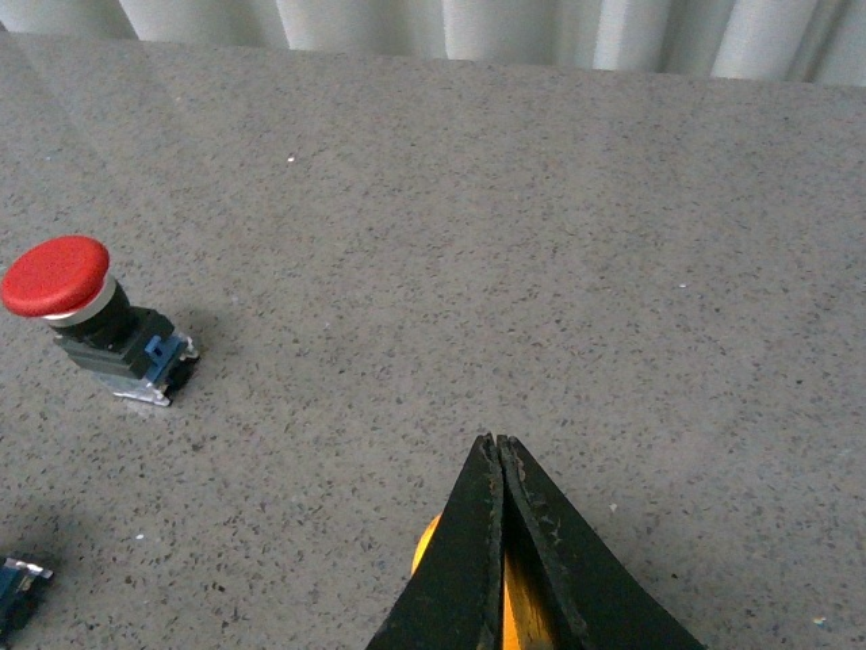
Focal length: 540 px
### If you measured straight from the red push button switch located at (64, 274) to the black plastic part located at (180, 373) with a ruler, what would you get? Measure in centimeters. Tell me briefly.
I'd say 8.0 cm.

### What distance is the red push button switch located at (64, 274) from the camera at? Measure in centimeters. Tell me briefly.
The depth is 19.4 cm.

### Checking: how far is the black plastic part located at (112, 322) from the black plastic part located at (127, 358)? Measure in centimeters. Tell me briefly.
approx 1.6 cm

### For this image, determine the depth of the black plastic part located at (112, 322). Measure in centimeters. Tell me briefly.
Approximately 21.1 cm.

